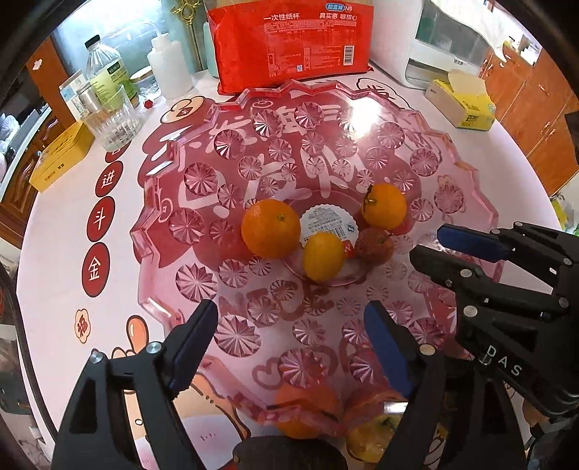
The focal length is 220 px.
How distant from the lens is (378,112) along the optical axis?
181 millimetres

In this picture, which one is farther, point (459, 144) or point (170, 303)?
point (459, 144)

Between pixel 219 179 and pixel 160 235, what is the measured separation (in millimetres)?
73

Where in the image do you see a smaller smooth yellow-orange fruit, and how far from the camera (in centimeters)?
(323, 257), 15.5 centimeters

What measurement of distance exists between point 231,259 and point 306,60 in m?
0.320

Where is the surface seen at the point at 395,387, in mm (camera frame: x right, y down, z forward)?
(40, 53, 64)

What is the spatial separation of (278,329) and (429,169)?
0.193 meters

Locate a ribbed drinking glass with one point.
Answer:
(116, 123)

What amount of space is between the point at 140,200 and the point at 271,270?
0.576 ft

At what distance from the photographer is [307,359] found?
0.119 metres

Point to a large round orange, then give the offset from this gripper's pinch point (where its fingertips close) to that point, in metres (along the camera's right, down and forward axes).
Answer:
[270,229], offset (-0.012, -0.046, 0.022)

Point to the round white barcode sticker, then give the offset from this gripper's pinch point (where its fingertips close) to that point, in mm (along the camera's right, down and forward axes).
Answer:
(328,222), offset (35, -54, 62)

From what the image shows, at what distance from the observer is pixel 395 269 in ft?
0.560

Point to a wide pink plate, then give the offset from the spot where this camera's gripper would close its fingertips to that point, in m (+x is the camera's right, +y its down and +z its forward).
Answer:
(188, 228), offset (-0.071, -0.047, 0.018)

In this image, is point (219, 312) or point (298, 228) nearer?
point (219, 312)

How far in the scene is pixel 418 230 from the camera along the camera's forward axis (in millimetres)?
176

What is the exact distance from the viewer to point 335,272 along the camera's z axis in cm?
15.9

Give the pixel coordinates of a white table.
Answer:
[58, 282]

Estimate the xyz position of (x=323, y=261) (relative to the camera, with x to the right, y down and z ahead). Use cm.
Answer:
(2.5, 1.1, 15.5)

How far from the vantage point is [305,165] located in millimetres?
218

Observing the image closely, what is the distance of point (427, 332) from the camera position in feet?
0.385

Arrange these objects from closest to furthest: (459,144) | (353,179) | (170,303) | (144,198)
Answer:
(170,303) → (144,198) → (353,179) → (459,144)

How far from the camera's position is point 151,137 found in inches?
10.01
